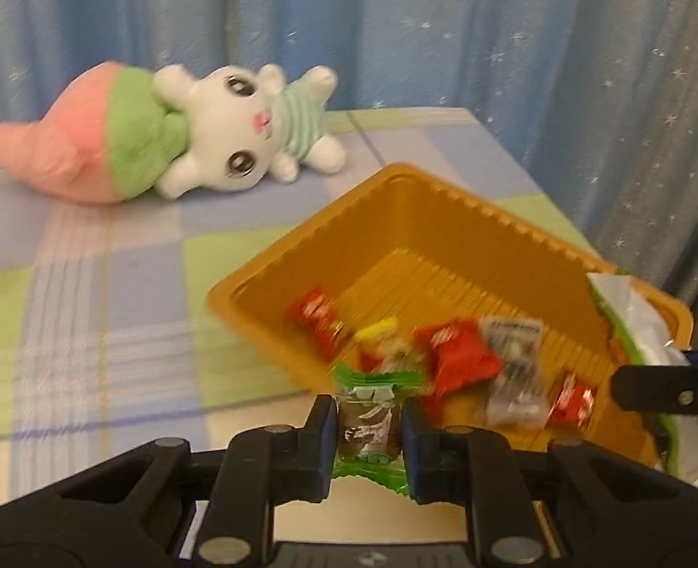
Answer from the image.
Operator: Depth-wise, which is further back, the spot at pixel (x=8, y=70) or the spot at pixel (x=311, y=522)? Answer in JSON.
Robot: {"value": "spot at pixel (x=8, y=70)"}
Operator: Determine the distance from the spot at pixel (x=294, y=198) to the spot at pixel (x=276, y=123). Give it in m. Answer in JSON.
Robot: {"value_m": 0.076}
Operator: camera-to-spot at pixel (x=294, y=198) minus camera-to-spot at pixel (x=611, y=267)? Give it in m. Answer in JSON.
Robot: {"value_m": 0.155}
